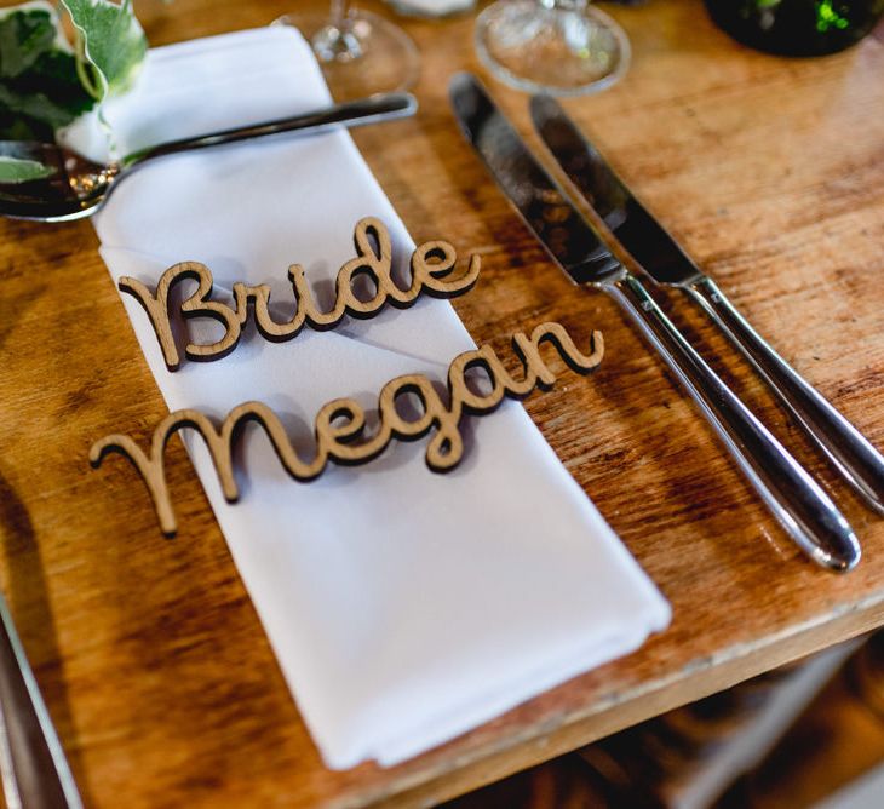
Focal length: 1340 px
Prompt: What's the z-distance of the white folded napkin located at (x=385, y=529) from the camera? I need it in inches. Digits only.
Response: 13.8

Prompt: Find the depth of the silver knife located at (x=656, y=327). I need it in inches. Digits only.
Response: 16.4

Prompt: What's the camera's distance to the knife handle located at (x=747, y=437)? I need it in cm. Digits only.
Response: 39.2

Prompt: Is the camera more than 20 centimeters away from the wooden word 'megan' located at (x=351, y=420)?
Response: yep

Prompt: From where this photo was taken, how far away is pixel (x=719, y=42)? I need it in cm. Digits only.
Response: 53.9

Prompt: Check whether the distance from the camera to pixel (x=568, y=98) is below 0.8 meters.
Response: yep

